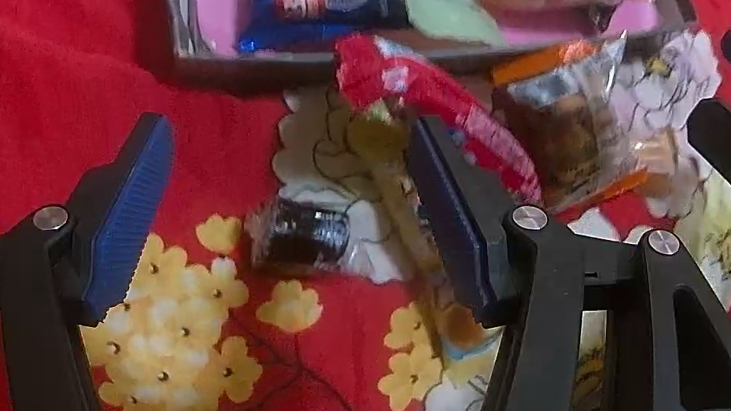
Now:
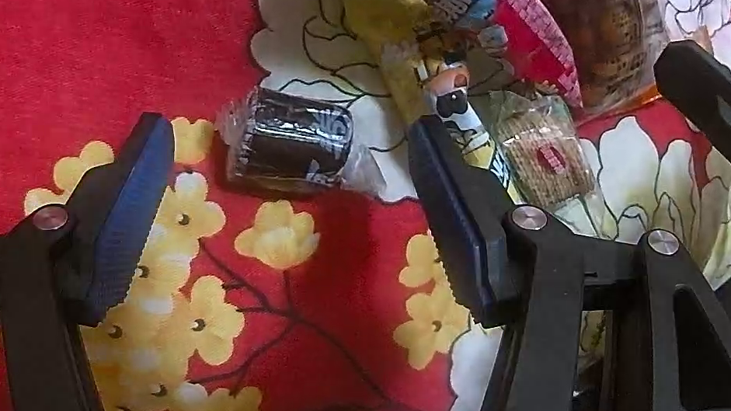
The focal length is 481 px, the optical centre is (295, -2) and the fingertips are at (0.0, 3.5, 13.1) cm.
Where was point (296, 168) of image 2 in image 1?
[305, 258]
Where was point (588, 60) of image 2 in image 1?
[551, 168]
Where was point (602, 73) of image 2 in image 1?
[563, 178]
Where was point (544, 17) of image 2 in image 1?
[508, 142]
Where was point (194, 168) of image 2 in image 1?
[226, 255]
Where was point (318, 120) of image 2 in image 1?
[323, 223]
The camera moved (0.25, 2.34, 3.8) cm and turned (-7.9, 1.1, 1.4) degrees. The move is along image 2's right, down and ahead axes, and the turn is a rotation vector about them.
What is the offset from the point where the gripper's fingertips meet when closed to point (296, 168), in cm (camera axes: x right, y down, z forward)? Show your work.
Match in image 1: (305, 258)
Lens distortion: too large to triangulate
Depth by eye ≈ 12.0 cm
Right of the camera ≈ 0.0 cm
Down from the camera ≈ 4.4 cm
From the fingertips = (right, down, depth) − fingertips = (0.0, 4.4, 12.0) − (0.0, 3.5, 13.1) = (0.0, 0.9, -1.1) cm
Would the fingertips close on that exact spot? yes
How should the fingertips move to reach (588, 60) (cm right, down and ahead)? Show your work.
Match in image 1: (551, 168)
Lens distortion: large, but it mostly cancels out here
Without the rotation = (551, 168) rotated by (7.9, -1.1, -1.4) degrees = (533, 89)
Shift in x = 533 − 588 = -55 px
Pixels from centre = 533 − 295 = 238 px
Depth = (focal length × move right − pixels from centre × move ahead) / shift = (481 × 0.25 − 238 × 3.8) / (-55) = (120.25 − 904.4) / (-55) = -784.15 / (-55) = 14.3 cm
Right of the camera ≈ 10.1 cm
Down from the camera ≈ 2.1 cm
From the fingertips = (right, down, depth) − fingertips = (10.1, 2.1, 14.3) − (0.0, 3.5, 13.1) = (10.1, -1.4, 1.2) cm
Would the fingertips close on that exact spot? no
